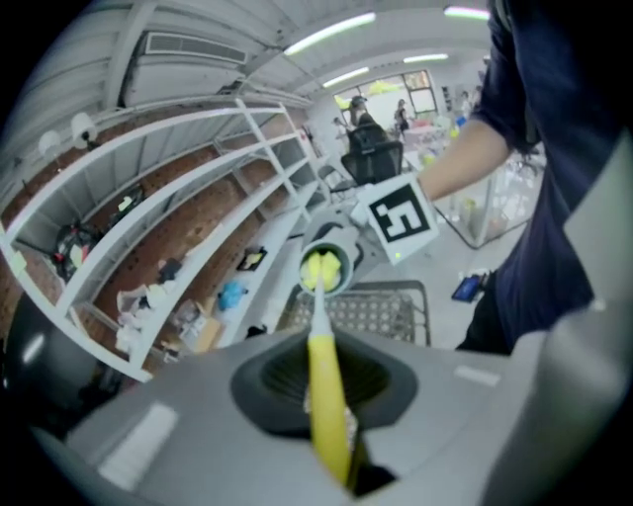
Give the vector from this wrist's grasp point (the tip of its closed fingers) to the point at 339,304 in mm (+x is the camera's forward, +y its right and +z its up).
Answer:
(489, 85, -164)

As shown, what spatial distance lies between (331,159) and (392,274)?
3945mm

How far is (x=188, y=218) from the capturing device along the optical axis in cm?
113.4

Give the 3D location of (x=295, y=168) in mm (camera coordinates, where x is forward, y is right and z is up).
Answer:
(1789, -293, 1116)

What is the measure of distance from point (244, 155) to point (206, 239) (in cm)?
99.2

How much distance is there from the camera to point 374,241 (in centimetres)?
19.1

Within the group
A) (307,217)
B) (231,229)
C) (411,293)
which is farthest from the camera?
(307,217)

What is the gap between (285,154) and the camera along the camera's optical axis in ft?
7.168

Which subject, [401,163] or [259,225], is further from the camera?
[259,225]

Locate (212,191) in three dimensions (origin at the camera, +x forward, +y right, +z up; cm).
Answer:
(136.3, -115.6, 68.1)

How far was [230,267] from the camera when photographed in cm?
144.7

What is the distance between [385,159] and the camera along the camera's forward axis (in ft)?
3.168

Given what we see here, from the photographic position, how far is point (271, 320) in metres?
1.251

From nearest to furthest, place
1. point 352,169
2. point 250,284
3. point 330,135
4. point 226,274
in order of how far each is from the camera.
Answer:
point 250,284, point 352,169, point 226,274, point 330,135

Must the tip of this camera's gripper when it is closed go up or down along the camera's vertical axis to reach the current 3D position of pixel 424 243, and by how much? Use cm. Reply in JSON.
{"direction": "up", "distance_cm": 6.3}

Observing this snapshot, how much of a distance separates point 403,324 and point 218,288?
152.3 cm

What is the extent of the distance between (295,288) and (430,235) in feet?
2.298

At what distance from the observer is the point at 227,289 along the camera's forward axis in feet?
3.306

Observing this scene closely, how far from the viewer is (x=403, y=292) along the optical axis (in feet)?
1.799

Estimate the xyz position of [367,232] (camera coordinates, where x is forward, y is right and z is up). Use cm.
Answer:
(18.7, 6.5, 2.7)

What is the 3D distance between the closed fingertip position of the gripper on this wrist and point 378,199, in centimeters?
12.4

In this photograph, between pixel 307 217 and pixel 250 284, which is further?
pixel 307 217

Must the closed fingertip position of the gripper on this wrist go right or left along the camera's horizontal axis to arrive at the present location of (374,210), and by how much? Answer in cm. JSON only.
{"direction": "right", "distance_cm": 5.2}

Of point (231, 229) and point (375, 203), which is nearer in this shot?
point (375, 203)

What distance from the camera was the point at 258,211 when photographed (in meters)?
1.964

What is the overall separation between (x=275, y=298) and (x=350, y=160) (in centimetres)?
144.1

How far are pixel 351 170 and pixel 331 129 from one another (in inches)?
178.56
